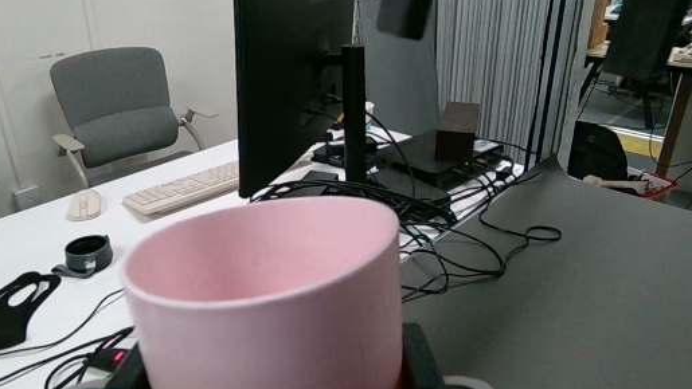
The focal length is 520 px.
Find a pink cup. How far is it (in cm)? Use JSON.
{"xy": [266, 303], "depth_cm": 9.5}
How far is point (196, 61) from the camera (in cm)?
250.9
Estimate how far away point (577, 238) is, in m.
0.924
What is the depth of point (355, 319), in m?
0.104
